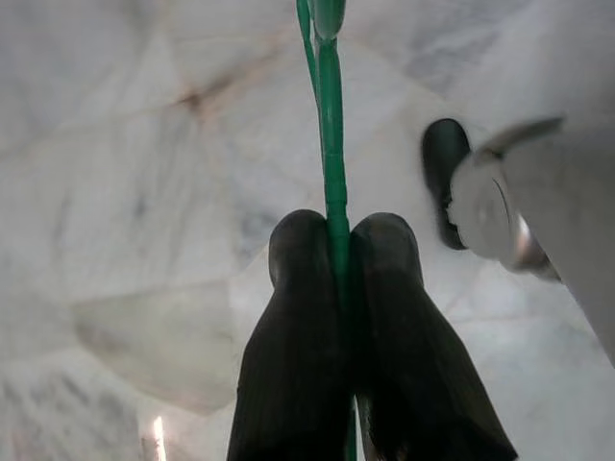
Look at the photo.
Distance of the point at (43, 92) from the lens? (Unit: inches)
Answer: Maybe 29.2 in.
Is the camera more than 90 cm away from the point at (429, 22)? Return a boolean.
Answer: false
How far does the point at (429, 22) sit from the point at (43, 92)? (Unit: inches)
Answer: About 28.2 in, straight-line.
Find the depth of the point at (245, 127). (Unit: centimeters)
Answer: Close to 61.0 cm.
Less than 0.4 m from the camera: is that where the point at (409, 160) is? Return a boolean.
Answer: false
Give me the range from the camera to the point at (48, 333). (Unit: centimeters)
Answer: Its depth is about 74.9 cm.
